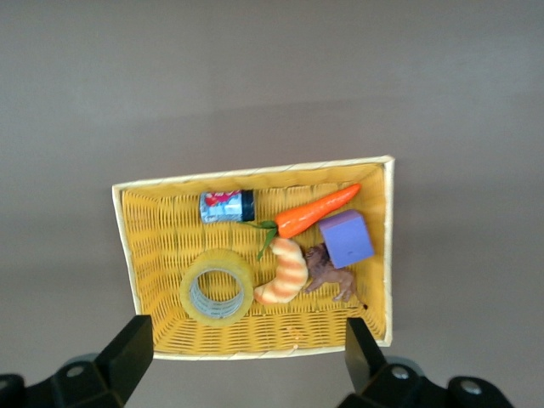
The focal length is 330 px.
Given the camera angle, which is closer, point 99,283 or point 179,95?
point 179,95

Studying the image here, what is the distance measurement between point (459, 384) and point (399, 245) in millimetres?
461

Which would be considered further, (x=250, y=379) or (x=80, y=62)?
(x=250, y=379)

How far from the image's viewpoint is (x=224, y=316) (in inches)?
19.75

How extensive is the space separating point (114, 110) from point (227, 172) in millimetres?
209

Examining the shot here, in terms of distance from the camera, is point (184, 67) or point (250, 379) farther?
point (250, 379)

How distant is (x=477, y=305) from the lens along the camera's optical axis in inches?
21.85

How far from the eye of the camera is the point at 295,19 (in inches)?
18.47

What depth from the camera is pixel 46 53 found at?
1.564ft

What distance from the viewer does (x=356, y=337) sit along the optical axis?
128 mm

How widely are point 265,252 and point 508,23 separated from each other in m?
0.494

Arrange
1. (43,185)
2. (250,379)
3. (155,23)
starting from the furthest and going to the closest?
(250,379)
(43,185)
(155,23)

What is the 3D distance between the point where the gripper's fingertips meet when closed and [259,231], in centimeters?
36.6

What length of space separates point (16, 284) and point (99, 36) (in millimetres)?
422

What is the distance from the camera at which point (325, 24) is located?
1.544 feet

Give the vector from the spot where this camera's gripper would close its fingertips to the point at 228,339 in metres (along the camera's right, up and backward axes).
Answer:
(-0.062, -0.155, -0.360)

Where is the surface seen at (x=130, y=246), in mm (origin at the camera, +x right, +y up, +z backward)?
(-208, -59, -474)

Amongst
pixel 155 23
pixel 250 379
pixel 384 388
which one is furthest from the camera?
pixel 250 379

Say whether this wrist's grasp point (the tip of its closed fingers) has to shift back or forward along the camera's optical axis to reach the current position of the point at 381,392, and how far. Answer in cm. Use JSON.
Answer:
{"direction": "back", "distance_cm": 6.9}

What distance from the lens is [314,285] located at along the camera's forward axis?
0.514m

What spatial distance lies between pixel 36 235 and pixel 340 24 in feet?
1.890

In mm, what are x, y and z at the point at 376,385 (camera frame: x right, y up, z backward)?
(31, -55, -99)

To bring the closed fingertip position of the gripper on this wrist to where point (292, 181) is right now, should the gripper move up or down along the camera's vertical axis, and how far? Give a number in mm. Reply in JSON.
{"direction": "up", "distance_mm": 95}

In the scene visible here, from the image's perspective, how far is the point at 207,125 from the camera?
1.629 ft

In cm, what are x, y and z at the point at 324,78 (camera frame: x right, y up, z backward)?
(7.4, 18.7, -48.5)

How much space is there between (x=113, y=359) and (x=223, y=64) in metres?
0.450

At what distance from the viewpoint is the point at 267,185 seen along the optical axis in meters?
0.497
